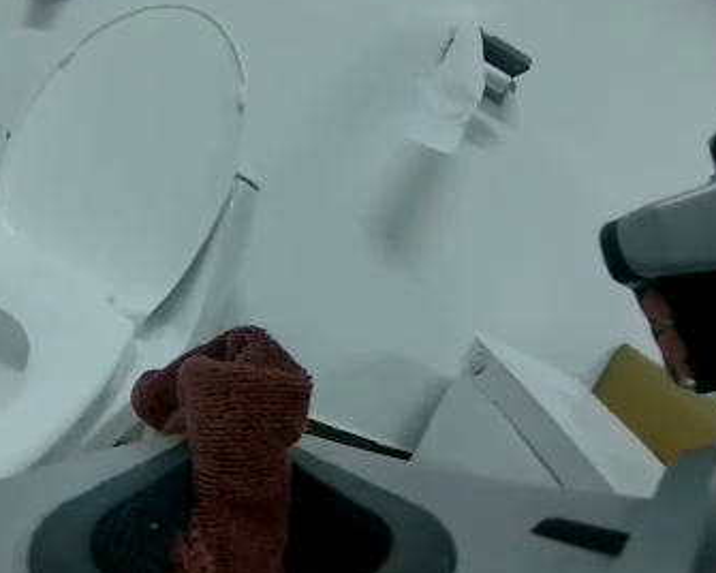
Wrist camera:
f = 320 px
Query: What depth would a depth sensor at the camera report for the cloth at (x=238, y=460)? Measure in metres.
Result: 0.076 metres
Query: What's the depth of point (x=37, y=276) in this frame? Measure in metres.
Result: 0.238 metres
Query: Point (x=127, y=283) and point (x=41, y=302): which one is nearer to the camera?
Result: point (x=41, y=302)
Query: How far is the cloth at (x=238, y=460) located from point (x=274, y=428)? Measure in metres.
Result: 0.013 metres
